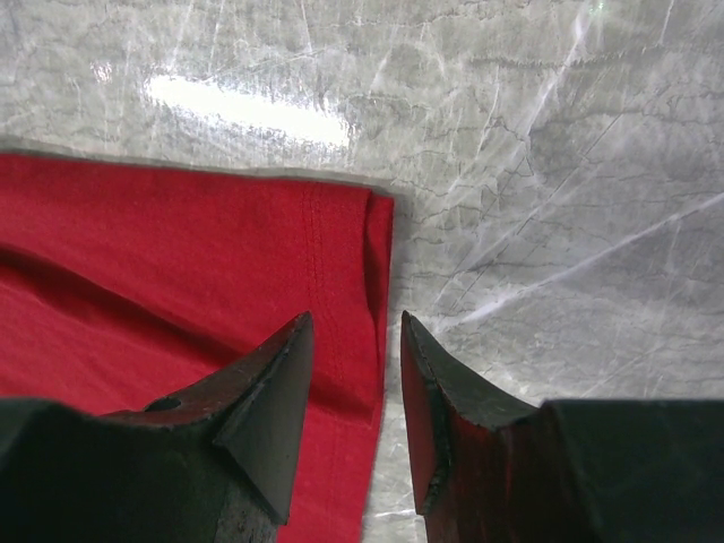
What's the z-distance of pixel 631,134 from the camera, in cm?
12.7 cm.
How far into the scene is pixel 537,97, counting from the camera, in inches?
5.1 in.
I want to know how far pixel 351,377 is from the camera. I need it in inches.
8.3 in.
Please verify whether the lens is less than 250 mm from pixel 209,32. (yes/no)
Yes.
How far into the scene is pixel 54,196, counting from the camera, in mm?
185 mm.
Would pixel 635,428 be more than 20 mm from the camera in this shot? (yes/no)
Yes.
